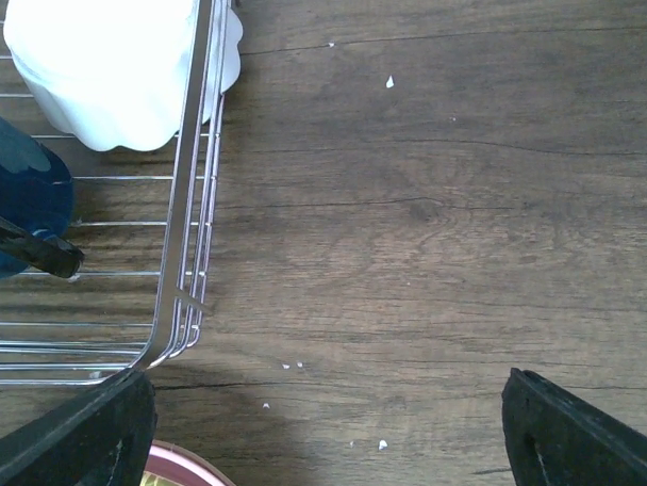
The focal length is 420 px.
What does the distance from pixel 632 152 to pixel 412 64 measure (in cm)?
15.6

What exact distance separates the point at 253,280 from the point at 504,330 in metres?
0.15

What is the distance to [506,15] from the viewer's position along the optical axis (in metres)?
0.30

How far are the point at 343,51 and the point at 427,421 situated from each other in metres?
0.25

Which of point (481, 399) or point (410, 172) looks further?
point (410, 172)

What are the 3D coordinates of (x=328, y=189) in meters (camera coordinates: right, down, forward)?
(0.003, -0.035, 0.274)

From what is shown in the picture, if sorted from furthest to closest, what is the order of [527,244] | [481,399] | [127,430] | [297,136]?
[297,136]
[527,244]
[481,399]
[127,430]

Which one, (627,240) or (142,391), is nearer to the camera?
(142,391)

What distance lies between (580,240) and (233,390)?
0.758 feet

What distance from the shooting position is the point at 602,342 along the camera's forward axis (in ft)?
0.79

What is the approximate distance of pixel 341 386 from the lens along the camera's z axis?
24.2cm

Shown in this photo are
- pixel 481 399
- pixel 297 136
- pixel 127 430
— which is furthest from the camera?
pixel 297 136

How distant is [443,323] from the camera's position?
0.814 feet

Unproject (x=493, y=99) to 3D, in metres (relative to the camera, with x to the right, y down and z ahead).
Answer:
(0.116, -0.098, 0.284)

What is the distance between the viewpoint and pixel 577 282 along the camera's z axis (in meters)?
0.25

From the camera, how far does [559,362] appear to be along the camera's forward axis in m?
0.24

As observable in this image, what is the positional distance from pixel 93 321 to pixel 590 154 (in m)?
0.34

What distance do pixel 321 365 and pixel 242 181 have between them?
130mm

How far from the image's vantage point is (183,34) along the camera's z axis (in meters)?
0.23

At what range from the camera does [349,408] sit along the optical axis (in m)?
0.24

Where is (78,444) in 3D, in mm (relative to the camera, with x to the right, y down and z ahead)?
(-40, 33, 67)

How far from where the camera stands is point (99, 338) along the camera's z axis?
257mm

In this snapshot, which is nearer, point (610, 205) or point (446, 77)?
point (610, 205)
